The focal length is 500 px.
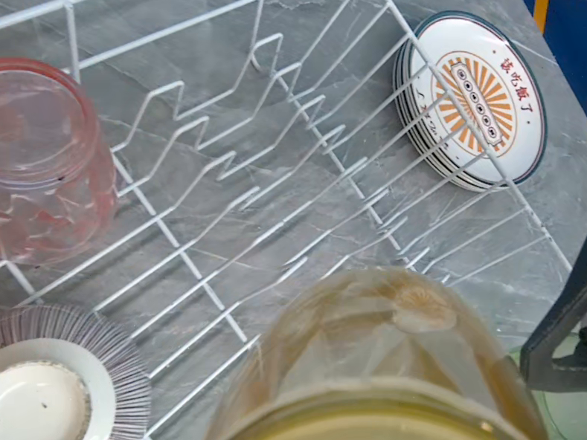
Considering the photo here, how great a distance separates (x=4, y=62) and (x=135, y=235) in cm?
13.8

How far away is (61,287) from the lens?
1.155ft

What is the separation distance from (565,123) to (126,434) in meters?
0.566

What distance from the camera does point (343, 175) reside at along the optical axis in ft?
1.445

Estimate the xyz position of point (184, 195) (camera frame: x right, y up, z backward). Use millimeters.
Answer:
(-76, 16, -388)

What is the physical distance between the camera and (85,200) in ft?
0.941

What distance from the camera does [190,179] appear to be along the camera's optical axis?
39.8 cm

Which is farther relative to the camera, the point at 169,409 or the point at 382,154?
the point at 382,154

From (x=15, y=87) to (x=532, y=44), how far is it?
56.6 centimetres

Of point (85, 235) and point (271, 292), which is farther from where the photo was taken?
point (271, 292)

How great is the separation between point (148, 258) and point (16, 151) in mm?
132

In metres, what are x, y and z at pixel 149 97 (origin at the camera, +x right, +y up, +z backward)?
(-0.105, 0.086, -0.404)

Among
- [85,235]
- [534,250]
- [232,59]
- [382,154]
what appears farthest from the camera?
[534,250]

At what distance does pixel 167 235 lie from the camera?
376mm

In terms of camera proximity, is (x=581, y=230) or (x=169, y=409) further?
(x=581, y=230)

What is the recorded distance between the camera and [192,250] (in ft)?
1.258

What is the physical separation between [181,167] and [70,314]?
138mm

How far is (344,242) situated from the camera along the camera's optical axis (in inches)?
16.92

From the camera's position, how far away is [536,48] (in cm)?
59.7

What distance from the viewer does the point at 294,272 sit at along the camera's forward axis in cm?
40.8

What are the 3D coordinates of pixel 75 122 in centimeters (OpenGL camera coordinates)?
(-10.3, 4.4, -26.7)

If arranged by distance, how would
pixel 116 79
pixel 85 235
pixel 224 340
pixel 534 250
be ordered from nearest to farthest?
pixel 85 235 → pixel 224 340 → pixel 116 79 → pixel 534 250

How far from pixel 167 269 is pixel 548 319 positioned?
271mm
